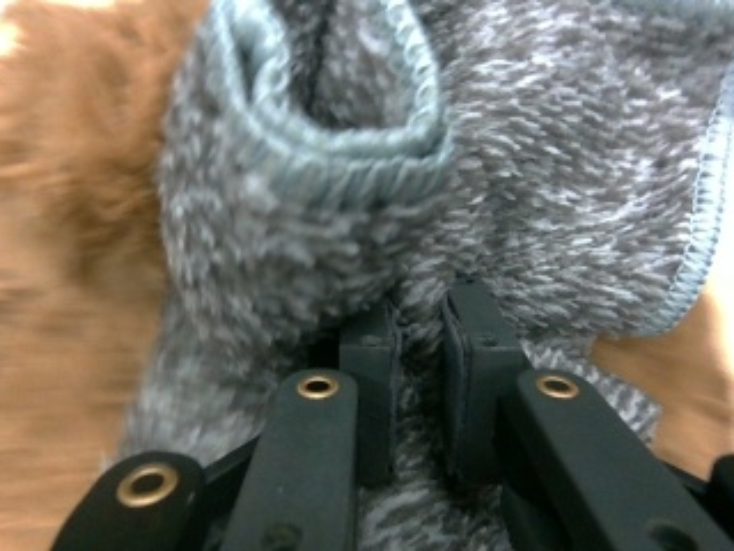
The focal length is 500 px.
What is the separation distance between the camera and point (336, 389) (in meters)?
0.07

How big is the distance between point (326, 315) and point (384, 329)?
0.036ft

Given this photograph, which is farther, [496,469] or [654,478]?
[496,469]

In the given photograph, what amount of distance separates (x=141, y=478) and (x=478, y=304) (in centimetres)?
6.0

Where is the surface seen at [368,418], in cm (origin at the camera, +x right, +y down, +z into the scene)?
(0.0, 2.3, 8.0)

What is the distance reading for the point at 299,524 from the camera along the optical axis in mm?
49

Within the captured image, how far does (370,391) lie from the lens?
0.08 metres

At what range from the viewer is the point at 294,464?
0.186 ft

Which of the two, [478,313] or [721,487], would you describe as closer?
[721,487]

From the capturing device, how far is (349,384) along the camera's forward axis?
72mm

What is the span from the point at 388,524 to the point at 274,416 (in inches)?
1.40

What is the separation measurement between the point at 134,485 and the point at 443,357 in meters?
0.06

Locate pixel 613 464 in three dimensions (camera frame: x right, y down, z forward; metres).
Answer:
(0.028, 0.022, 0.057)

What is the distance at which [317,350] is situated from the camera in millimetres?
92

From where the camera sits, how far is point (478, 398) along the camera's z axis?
79 mm

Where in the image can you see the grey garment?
[521, 196]

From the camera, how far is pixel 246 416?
0.09 m
